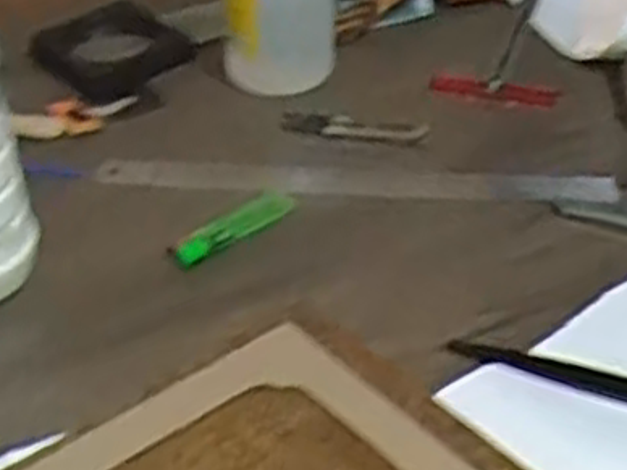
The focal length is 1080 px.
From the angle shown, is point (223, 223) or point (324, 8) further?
point (324, 8)

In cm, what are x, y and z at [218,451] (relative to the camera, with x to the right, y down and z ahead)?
(-4.5, 10.4, 51.4)

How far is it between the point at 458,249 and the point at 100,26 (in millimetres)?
347

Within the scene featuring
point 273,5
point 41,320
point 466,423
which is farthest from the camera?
point 273,5

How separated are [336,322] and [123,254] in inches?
5.36

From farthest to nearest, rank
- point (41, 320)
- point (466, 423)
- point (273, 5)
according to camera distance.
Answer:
point (273, 5), point (41, 320), point (466, 423)

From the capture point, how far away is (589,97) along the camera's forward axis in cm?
75.4

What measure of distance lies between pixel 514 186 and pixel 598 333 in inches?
5.53

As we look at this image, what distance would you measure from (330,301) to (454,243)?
9.5cm

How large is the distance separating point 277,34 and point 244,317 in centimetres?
25.0

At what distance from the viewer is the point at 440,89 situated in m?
0.768

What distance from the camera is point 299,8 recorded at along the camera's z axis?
0.747m

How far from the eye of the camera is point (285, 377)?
0.550 m

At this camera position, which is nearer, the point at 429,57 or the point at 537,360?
the point at 537,360

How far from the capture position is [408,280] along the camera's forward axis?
0.617 metres

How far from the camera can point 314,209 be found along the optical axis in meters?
0.660

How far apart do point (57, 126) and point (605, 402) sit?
1.345 ft

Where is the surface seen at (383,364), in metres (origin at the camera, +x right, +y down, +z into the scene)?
(0.036, 0.067, 0.560)

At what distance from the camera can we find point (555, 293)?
1.971 feet

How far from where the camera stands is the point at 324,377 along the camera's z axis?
1.804ft

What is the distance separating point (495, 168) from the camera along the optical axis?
0.692 meters

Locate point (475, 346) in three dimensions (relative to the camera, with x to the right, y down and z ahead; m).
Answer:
(0.084, 0.058, 0.565)

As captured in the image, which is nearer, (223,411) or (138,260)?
(223,411)
